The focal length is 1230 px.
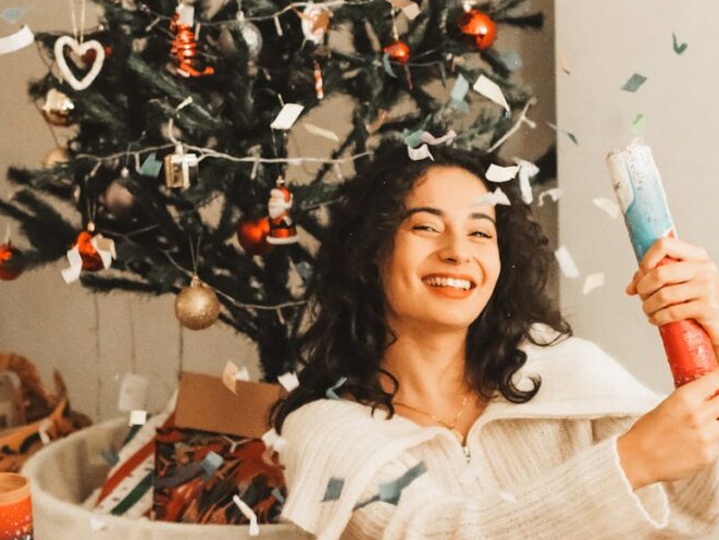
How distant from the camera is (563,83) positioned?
2.09 m

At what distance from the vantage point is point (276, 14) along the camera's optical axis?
72.5 inches

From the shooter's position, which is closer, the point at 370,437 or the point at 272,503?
the point at 370,437

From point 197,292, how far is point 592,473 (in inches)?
32.0

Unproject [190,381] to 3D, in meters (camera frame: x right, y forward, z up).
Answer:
(-0.28, 2.05, -0.19)

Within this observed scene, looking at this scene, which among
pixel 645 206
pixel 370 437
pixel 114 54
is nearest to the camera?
pixel 645 206

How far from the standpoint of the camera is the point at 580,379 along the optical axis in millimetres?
1578

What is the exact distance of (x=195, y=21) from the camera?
73.6 inches

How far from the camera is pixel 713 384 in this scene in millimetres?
1271

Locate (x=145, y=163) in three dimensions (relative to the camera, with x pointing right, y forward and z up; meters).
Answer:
(-0.32, 1.86, 0.16)

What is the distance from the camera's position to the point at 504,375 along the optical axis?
5.26 feet

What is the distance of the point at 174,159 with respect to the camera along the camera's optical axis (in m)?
1.83

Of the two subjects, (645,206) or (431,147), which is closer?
(645,206)

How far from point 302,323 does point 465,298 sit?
83 centimetres

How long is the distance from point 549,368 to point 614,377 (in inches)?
3.3

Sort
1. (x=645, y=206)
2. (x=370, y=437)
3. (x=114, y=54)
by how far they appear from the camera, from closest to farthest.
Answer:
(x=645, y=206)
(x=370, y=437)
(x=114, y=54)

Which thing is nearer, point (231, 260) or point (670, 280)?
point (670, 280)

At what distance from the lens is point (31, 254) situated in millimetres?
2015

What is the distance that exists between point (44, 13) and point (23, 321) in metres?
0.86

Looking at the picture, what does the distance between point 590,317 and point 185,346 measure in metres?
1.20

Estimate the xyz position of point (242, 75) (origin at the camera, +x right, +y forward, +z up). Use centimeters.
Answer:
(-18, 187, 30)

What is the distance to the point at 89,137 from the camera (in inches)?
78.7

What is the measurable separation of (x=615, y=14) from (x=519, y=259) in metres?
0.56
